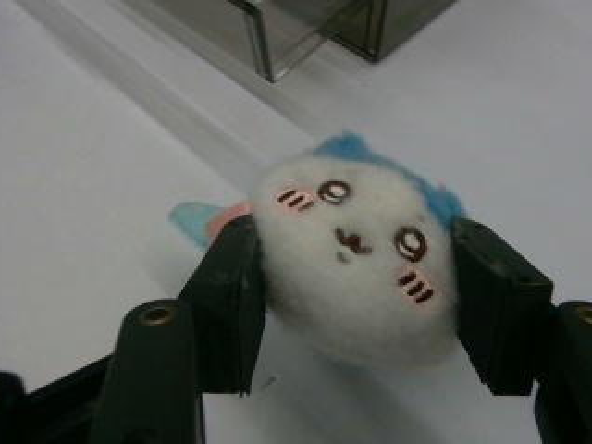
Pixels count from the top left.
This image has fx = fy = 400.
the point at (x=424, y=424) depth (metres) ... 0.12
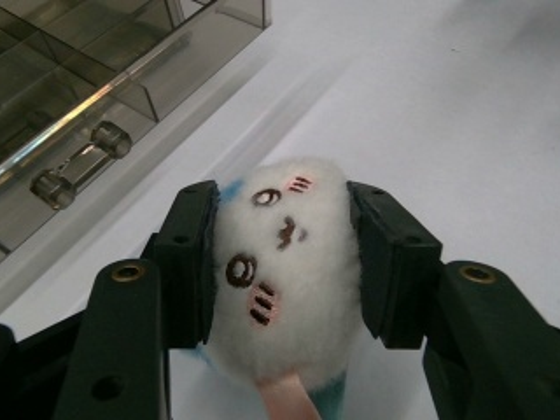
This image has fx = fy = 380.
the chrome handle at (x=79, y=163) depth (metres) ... 0.12
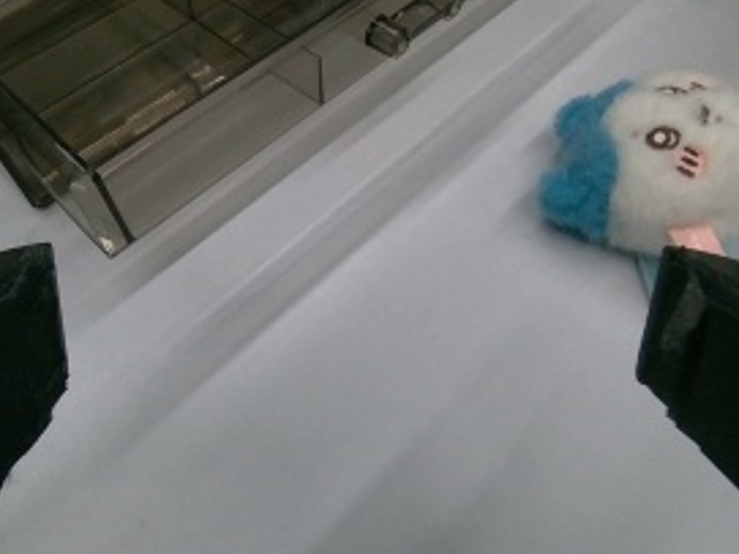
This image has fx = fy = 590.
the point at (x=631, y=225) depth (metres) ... 0.17
